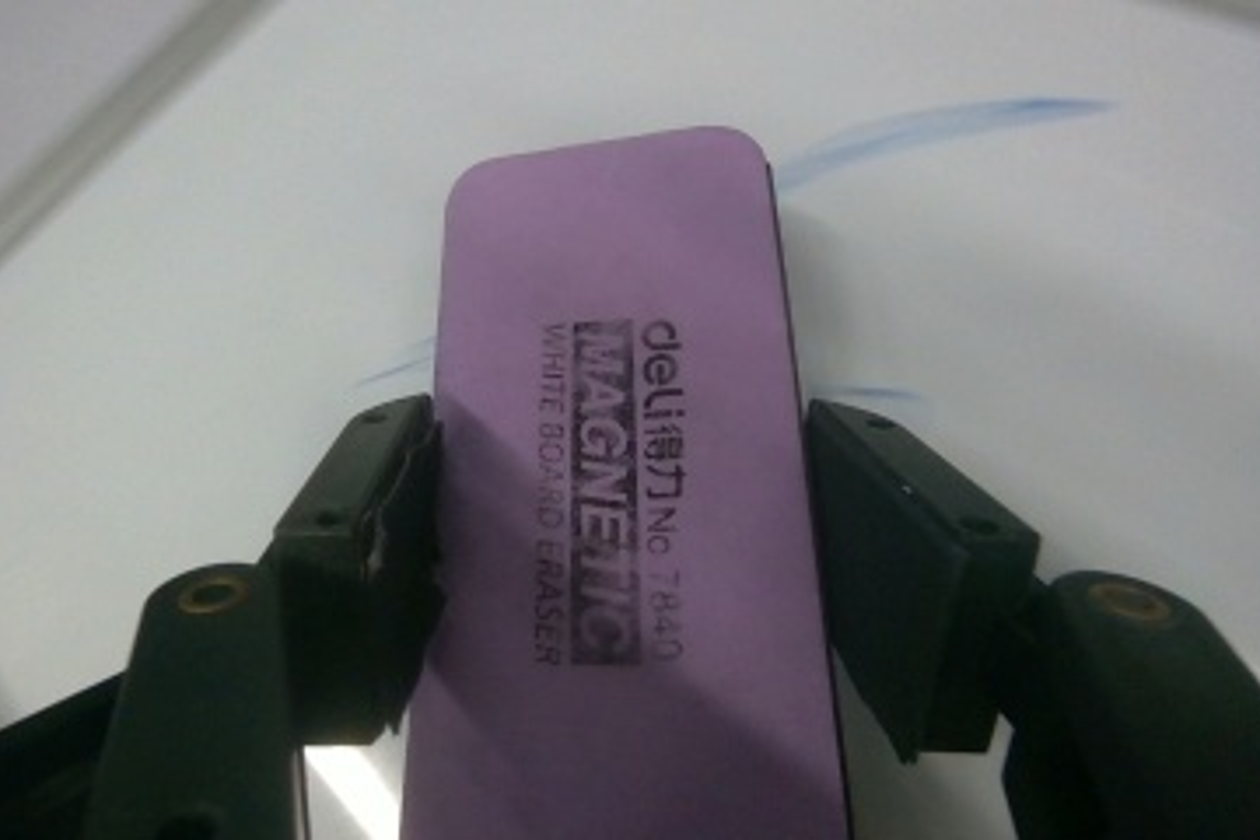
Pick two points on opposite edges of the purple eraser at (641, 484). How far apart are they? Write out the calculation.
Actual size ≈ 4.0 cm
Opposite edges: (442, 484), (803, 484)
Apparent size = 803 − 442 = 361 px
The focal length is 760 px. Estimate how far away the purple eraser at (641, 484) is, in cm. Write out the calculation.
Distance from the camera = focal length × actual size ÷ apparent size = 760 × 4.0 ÷ 361 = 8.4 cm
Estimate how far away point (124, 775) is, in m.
0.047
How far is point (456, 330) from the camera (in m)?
0.097
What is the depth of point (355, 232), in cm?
16.2
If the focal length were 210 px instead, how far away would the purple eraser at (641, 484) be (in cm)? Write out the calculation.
Distance from the camera = focal length × actual size ÷ apparent size = 210 × 4.0 ÷ 361 = 2.3 cm
